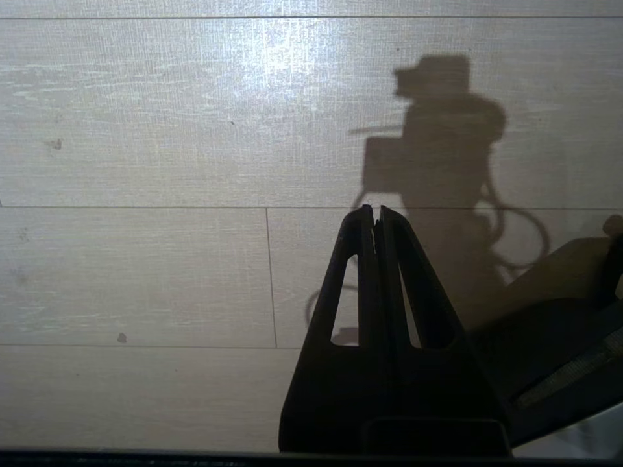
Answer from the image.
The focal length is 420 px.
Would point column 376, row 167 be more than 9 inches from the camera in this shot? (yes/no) Yes.
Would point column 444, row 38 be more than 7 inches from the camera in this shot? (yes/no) Yes.
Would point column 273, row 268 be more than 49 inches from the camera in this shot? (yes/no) No.
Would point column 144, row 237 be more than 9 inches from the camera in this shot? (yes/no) Yes.
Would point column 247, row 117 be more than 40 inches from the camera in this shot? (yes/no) No.
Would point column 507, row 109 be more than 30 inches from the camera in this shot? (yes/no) No.
